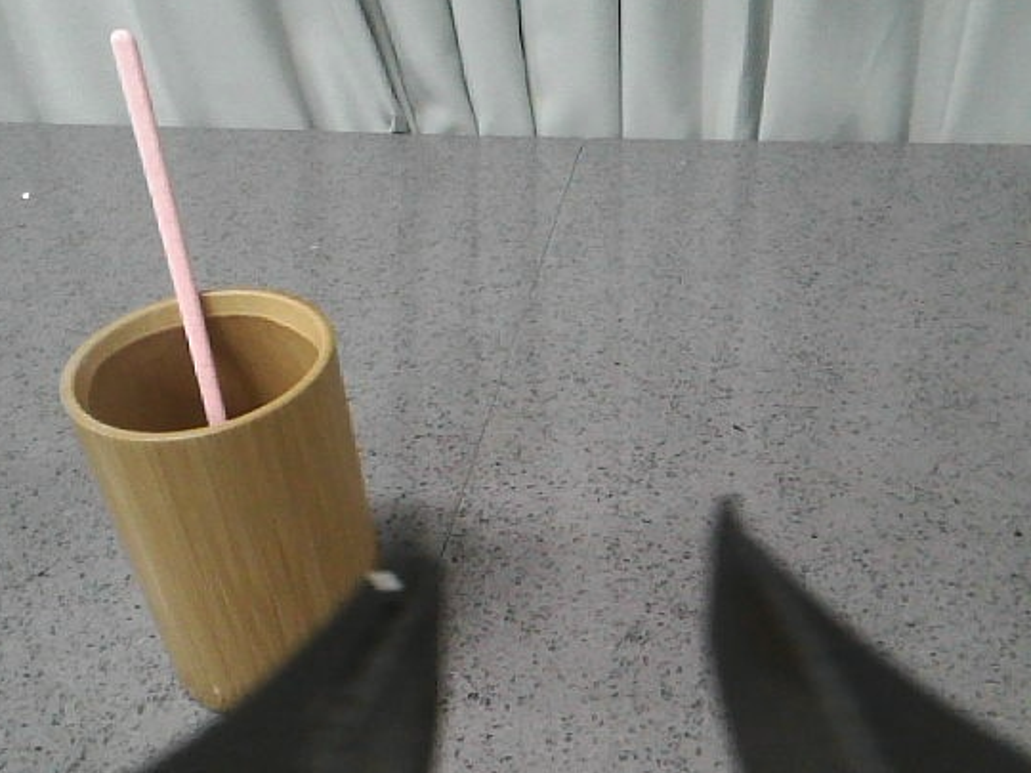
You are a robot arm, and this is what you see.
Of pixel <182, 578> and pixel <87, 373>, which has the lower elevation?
Pixel <182, 578>
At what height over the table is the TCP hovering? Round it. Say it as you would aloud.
Twenty centimetres
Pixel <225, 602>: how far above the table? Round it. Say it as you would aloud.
Six centimetres
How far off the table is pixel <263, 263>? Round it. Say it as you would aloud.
Zero centimetres
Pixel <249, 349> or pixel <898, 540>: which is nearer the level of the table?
Pixel <898, 540>
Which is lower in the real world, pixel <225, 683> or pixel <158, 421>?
Pixel <225, 683>
